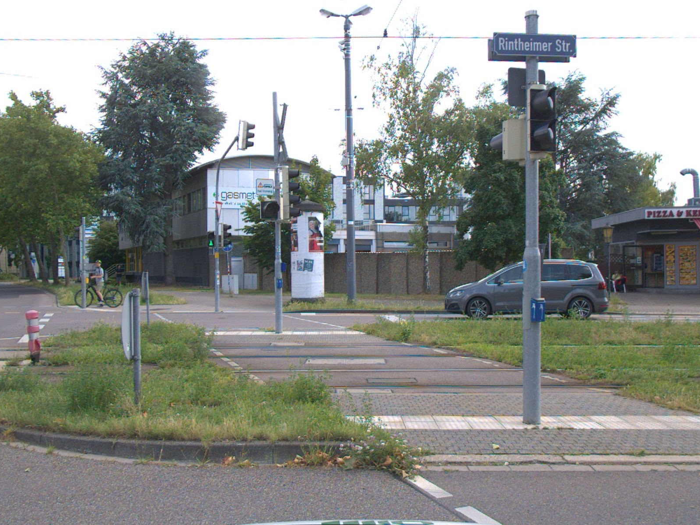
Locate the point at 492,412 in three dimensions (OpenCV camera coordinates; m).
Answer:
(1.41, 1.42, 7.05)

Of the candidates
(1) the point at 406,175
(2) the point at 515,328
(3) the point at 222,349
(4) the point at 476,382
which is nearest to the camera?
(4) the point at 476,382

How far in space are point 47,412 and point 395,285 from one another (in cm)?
3455

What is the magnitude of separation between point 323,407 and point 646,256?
1363 inches

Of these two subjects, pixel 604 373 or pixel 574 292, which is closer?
pixel 604 373

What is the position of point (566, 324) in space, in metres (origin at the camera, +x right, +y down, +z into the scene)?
(4.40, 1.20, 14.47)

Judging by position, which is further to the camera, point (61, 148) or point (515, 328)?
point (61, 148)

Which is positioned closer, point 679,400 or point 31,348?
point 679,400

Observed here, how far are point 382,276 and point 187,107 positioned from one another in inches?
824

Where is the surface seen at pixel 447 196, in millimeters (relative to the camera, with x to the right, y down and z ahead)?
(4711, -3041, 34147)

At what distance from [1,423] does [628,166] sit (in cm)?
5769

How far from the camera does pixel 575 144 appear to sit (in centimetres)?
5926

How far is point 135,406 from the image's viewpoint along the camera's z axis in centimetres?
627

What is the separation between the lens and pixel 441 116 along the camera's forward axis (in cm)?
3661

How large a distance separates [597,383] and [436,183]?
24717mm

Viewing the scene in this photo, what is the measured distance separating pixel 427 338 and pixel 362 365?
3737mm

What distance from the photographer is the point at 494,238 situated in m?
30.9

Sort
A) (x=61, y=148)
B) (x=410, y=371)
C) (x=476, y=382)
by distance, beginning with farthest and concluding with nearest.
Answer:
1. (x=61, y=148)
2. (x=410, y=371)
3. (x=476, y=382)

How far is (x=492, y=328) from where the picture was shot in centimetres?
1540

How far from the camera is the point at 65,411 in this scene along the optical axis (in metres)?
6.34

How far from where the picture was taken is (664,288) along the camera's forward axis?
34.3 metres

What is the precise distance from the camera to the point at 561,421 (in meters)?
6.60

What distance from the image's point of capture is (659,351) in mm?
11789
